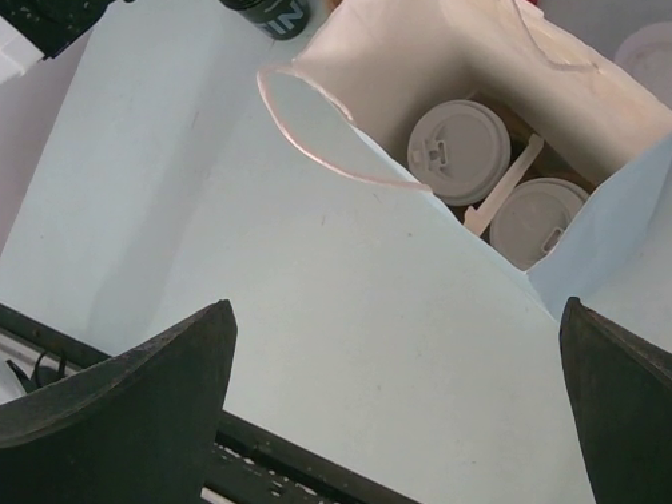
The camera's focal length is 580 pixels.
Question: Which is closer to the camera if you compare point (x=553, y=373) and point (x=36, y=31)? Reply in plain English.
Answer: Point (x=36, y=31), by the look of it.

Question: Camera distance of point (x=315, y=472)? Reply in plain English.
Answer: The depth is 60 cm.

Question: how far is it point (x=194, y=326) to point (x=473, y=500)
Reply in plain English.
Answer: It's about 49 cm.

